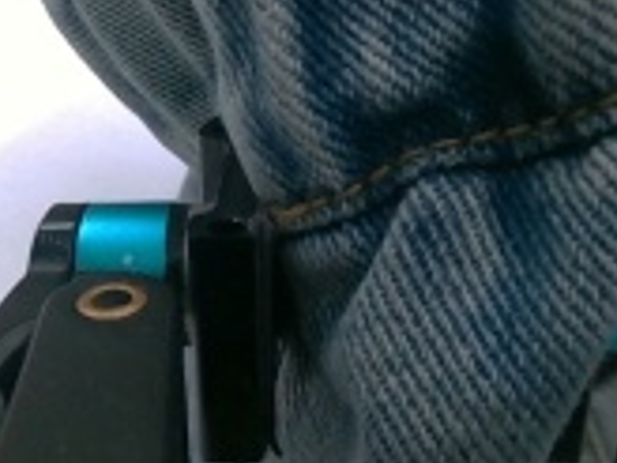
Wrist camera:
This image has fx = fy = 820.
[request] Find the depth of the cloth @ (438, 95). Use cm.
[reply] ~7.2 cm.
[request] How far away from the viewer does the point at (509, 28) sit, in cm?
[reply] ~6.7 cm.
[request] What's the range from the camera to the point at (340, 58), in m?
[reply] ~0.072 m.
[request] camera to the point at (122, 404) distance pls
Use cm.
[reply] ~6.3 cm.
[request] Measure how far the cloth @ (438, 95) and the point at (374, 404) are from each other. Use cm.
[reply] ~2.9 cm.
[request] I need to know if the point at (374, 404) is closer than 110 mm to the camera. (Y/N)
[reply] Y.
